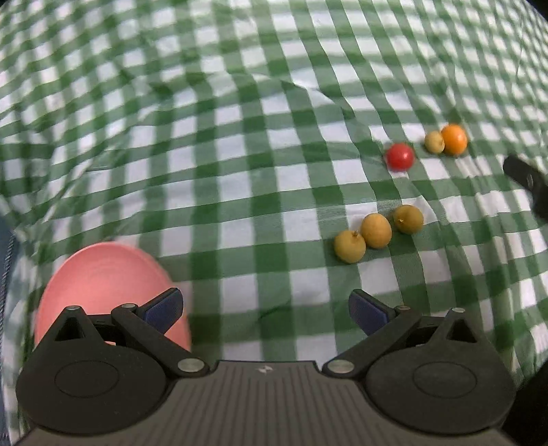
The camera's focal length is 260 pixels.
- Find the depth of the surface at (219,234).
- 238 mm
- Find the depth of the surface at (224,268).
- 222 mm
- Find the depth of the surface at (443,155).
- 251 mm
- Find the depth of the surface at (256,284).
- 211 mm
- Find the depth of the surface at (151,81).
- 315 mm
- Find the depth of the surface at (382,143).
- 263 mm
